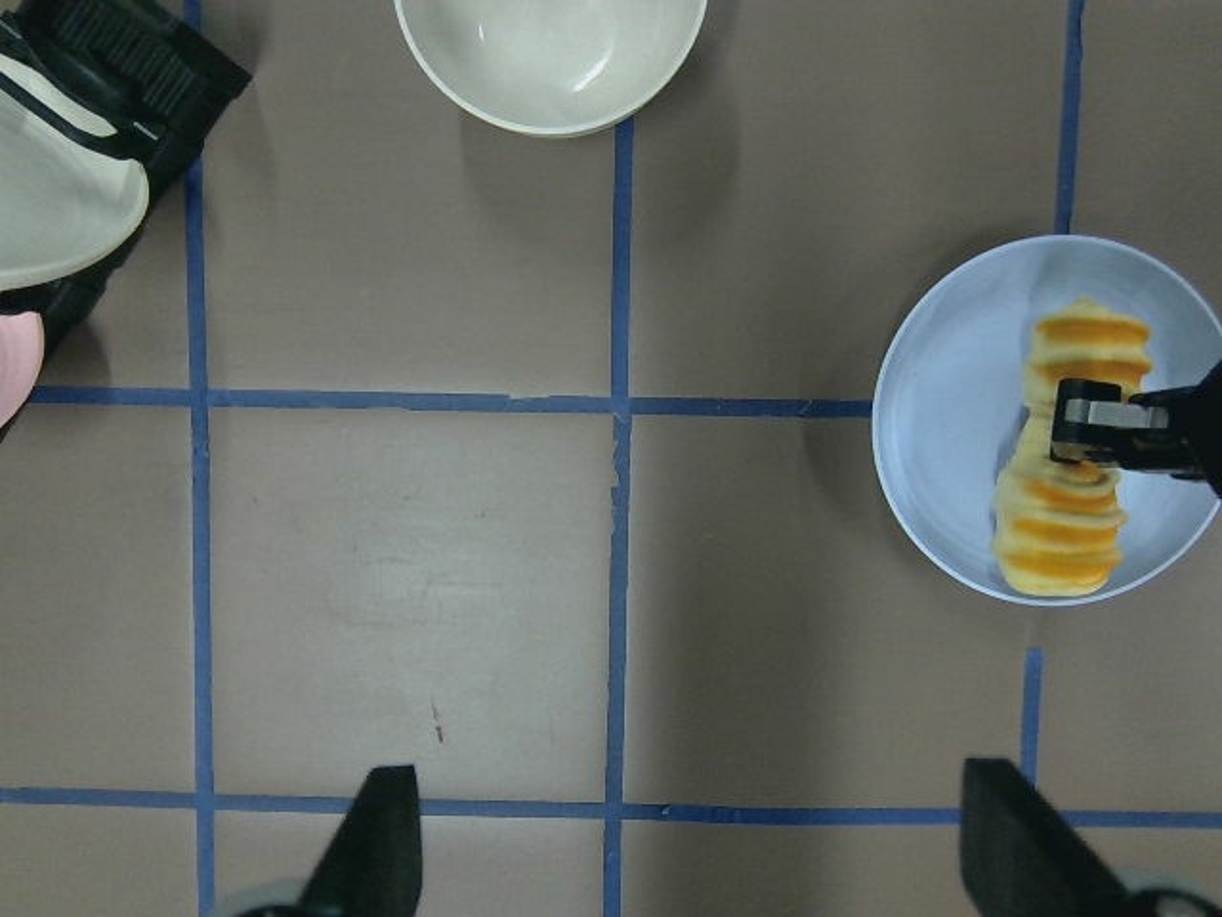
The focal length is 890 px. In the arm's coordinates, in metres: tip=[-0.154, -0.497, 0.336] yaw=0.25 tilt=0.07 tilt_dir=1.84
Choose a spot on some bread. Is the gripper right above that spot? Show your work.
Bread: at (1070, 537)
Spot straight below the gripper: (644, 535)
Offset right in the picture ≈ 0.223 m
Offset up in the picture ≈ 0.001 m
Picture right, in the arm's axes = (cos(yaw), sin(yaw)) = (cos(0.25), sin(0.25)) = (0.969, 0.247)
Picture up, in the arm's axes = (-sin(yaw), cos(yaw)) = (-0.247, 0.969)
Move = offset right × picture right + offset up × picture up = 0.223 × (0.969, 0.247) + 0.001 × (-0.247, 0.969) = (0.216, 0.056) m
New position = tip + move = (-0.154, -0.497) + (0.216, 0.056) = (0.062, -0.441) m
Length of the move = √(0.216² + 0.056²) = 0.223 m
Lined up (within 0.02 m)? 0.223 ≥ 0.02, so no
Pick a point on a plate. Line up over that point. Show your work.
Plate: at (948, 461)
Spot straight below the gripper: (644, 535)
Offset right in the picture ≈ 0.172 m
Offset up in the picture ≈ 0.040 m
Picture right, in the arm's axes = (cos(yaw), sin(yaw)) = (cos(0.25), sin(0.25)) = (0.969, 0.247)
Picture up, in the arm's axes = (-sin(yaw), cos(yaw)) = (-0.247, 0.969)
Move = offset right × picture right + offset up × picture up = 0.172 × (0.969, 0.247) + 0.040 × (-0.247, 0.969) = (0.157, 0.081) m
New position = tip + move = (-0.154, -0.497) + (0.157, 0.081) = (0.003, -0.416) m
Length of the move = √(0.157² + 0.081²) = 0.177 m
Lined up already (within 0.02 m)? 0.177 ≥ 0.02, so no
